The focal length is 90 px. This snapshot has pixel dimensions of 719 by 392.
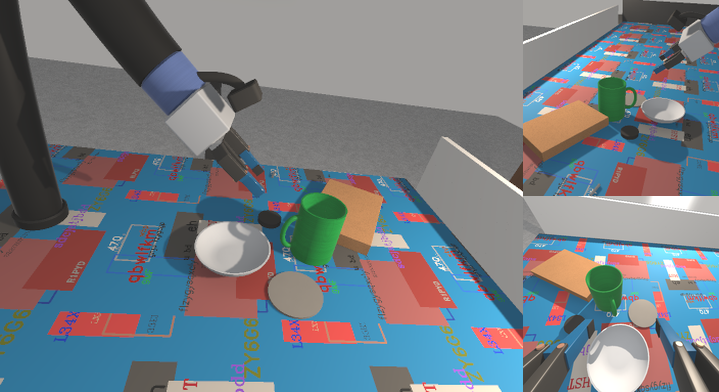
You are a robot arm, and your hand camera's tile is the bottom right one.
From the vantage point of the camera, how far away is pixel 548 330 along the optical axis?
0.278 metres

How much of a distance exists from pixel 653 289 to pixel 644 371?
0.818 ft

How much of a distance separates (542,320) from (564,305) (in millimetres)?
62

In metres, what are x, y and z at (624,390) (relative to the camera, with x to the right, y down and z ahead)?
(0.009, 0.195, 0.192)

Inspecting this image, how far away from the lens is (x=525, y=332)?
0.276 m

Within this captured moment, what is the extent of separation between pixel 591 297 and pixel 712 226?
0.762 metres

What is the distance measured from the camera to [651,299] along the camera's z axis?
331mm

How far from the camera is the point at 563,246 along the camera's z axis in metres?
0.472

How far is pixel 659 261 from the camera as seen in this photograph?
0.444 m

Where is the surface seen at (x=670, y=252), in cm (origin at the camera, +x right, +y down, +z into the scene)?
(27.3, -22.4, 48.6)

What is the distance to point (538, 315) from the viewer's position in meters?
0.300

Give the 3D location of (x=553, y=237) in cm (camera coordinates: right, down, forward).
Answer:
(-32.0, -27.6, 50.8)

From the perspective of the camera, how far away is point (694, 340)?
258 millimetres

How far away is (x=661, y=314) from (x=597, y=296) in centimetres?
21.0

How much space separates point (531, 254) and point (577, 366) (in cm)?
46.7

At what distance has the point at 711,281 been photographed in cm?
38.4

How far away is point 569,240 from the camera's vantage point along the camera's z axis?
0.502m

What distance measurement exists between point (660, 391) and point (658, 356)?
0.219 feet
